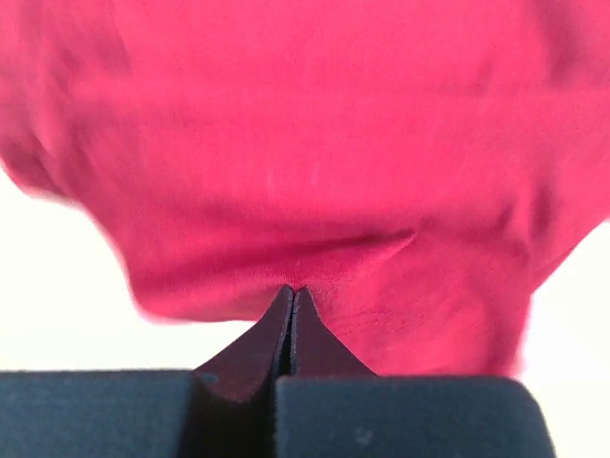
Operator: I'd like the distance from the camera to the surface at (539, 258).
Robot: About 0.176m
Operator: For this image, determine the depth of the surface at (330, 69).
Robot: About 0.171m
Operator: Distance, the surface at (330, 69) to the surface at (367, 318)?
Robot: About 0.103m
